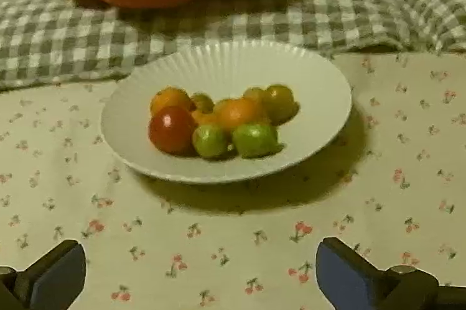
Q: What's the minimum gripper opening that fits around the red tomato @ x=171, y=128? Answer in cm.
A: 4
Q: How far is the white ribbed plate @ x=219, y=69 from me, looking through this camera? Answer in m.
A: 0.46
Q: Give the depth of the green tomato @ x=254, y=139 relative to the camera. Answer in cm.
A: 34
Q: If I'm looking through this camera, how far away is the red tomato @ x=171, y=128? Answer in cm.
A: 36
